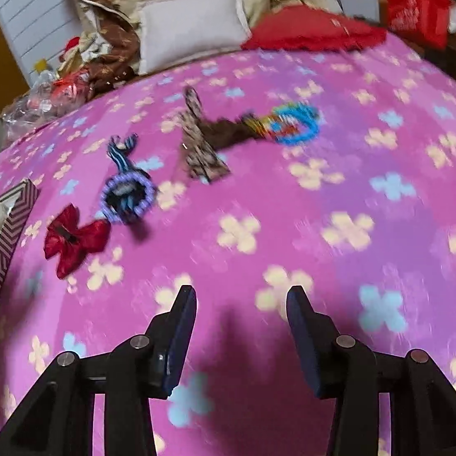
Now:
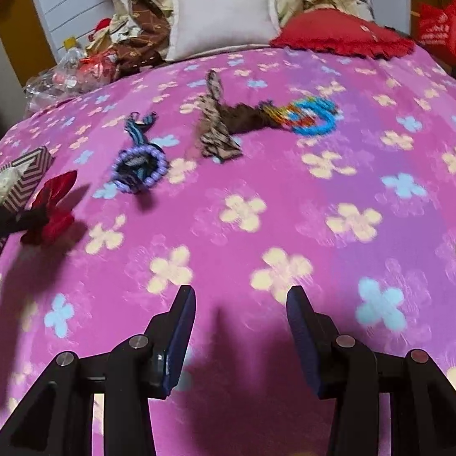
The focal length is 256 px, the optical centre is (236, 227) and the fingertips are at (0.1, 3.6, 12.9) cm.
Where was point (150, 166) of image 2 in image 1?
[139, 194]
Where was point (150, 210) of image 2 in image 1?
[146, 240]
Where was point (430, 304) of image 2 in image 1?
[428, 302]
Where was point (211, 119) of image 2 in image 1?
[194, 138]
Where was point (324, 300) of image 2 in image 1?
[326, 310]
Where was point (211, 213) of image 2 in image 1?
[208, 238]
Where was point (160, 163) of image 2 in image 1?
[148, 190]
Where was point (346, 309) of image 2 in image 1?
[348, 317]
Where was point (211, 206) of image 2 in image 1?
[206, 231]
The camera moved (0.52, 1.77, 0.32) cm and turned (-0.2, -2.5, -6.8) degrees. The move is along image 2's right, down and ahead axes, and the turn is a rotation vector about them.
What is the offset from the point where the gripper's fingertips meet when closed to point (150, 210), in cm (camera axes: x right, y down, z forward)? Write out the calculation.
Same point in image 1: (146, 240)
Lens distortion: small
With the camera's turn undone = (146, 240) rotated by (0.2, 2.5, 6.8) degrees = (158, 229)
Parallax in y = 229 - 210 = 19 px
Pixels from centre = 229 - 227 = 2 px
Depth = (focal length * move down - pixels from centre * move ahead) / parallax = (256 * 1.77 - 2 * 0.32) / 19 = (453.12 - 0.64) / 19 = 452.48 / 19 = 23.8 cm
Right of the camera ≈ -8.4 cm
Down from the camera ≈ -1.7 cm
From the fingertips = (right, down, depth) - fingertips = (-8.4, -1.7, 23.8) - (0.1, 3.6, 12.9) = (-8.5, -5.3, 10.9) cm
Is that point where the fingertips would close? no
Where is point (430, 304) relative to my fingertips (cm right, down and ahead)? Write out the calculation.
Same point in image 1: (428, 302)
Lens distortion: too large to triangulate
Depth by eye ≈ 13.2 cm
Right of the camera ≈ 13.2 cm
Down from the camera ≈ 5.2 cm
From the fingertips = (right, down, depth) - fingertips = (13.2, 5.2, 13.2) - (0.1, 3.6, 12.9) = (13.1, 1.6, 0.3) cm
Is that point where the fingertips would close? no
